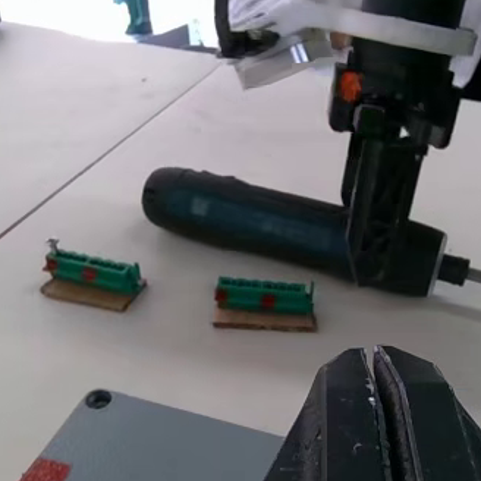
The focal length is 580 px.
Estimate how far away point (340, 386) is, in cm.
7.7
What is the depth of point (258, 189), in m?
0.324
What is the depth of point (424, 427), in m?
0.069
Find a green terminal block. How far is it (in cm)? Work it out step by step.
Location: (248, 295)
Endpoints: (216, 292), (313, 299)
Span in the image = sqrt((313 - 216)^2 + (299 - 292)^2) = 97 px
Real span: about 4.7 cm
Depth = focal length * real span / span in the image = 580 * 4.7 / 97 = 28.1 cm
